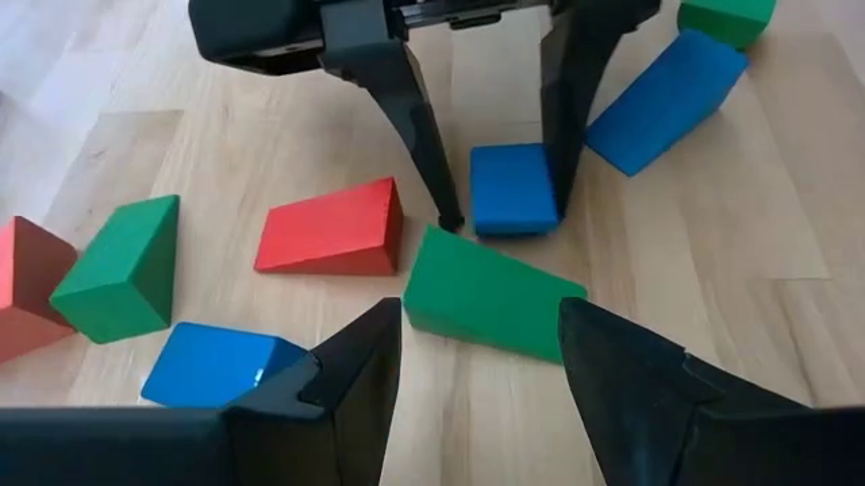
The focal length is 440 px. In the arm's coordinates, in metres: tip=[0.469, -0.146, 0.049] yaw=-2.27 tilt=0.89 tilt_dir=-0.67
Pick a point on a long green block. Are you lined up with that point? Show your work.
Long green block: at (481, 299)
Where the gripper would land if it went straight down: (471, 375)
Gap right in the image ≈ 0.004 m
Gap up in the image ≈ 0.022 m
Image right, in the arm's axes = (cos(yaw), sin(yaw)) = (cos(-2.27), sin(-2.27)) = (-0.644, -0.765)
Image up, in the arm's axes = (-sin(yaw), cos(yaw)) = (0.765, -0.644)
Move = gap right × image right + gap up × image up = 0.004 × (-0.644, -0.765) + 0.022 × (0.765, -0.644) = (0.014, -0.017) m
New position = tip + move = (0.469, -0.146) + (0.014, -0.017) = (0.483, -0.163) m
Length of the move = √(0.014² + (-0.017)²) = 0.022 m
Lined up (within 0.02 m)? 0.022 ≥ 0.02, so no
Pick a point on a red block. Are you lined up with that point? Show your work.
Red block: at (331, 234)
Where the gripper would land if it went straight down: (471, 375)
Gap right in the image ≈ -0.050 m
Gap up in the image ≈ 0.048 m
Image right, in the arm's axes = (cos(yaw), sin(yaw)) = (cos(-2.27), sin(-2.27)) = (-0.644, -0.765)
Image up, in the arm's axes = (-sin(yaw), cos(yaw)) = (0.765, -0.644)
Move = gap right × image right + gap up × image up = -0.050 × (-0.644, -0.765) + 0.048 × (0.765, -0.644) = (0.069, 0.007) m
New position = tip + move = (0.469, -0.146) + (0.069, 0.007) = (0.538, -0.139) m
Length of the move = √(0.069² + 0.007²) = 0.069 m
Lined up (within 0.02 m)? 0.069 ≥ 0.02, so no
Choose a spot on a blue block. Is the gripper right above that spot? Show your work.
Blue block: at (677, 93)
Where the gripper would land if it went straight down: (471, 375)
Gap right in the image ≈ 0.090 m
Gap up in the image ≈ 0.110 m
Image right, in the arm's axes = (cos(yaw), sin(yaw)) = (cos(-2.27), sin(-2.27)) = (-0.644, -0.765)
Image up, in the arm's axes = (-sin(yaw), cos(yaw)) = (0.765, -0.644)
Move = gap right × image right + gap up × image up = 0.090 × (-0.644, -0.765) + 0.110 × (0.765, -0.644) = (0.026, -0.140) m
New position = tip + move = (0.469, -0.146) + (0.026, -0.140) = (0.495, -0.286) m
Length of the move = √(0.026² + (-0.140)²) = 0.142 m
Lined up (within 0.02 m)? 0.142 ≥ 0.02, so no
